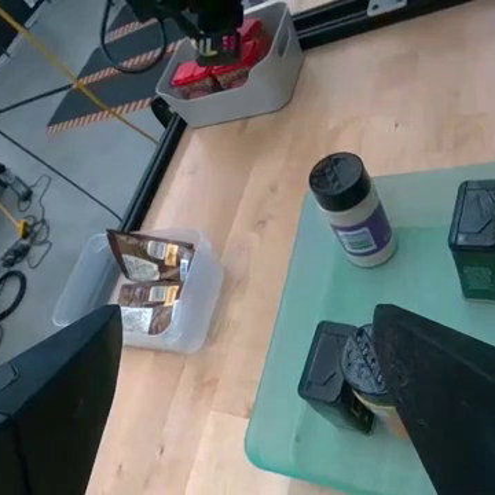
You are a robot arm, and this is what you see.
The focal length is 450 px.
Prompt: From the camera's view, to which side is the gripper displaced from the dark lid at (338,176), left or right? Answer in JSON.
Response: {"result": "left"}

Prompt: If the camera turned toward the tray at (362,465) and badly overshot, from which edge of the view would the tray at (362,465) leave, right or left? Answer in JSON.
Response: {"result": "left"}

